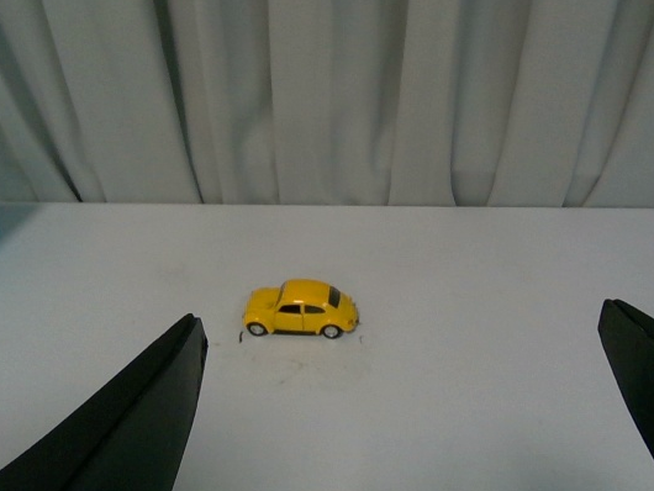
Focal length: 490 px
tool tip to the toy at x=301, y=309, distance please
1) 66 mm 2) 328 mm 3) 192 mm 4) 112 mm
2
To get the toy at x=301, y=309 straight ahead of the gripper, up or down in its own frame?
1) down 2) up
1
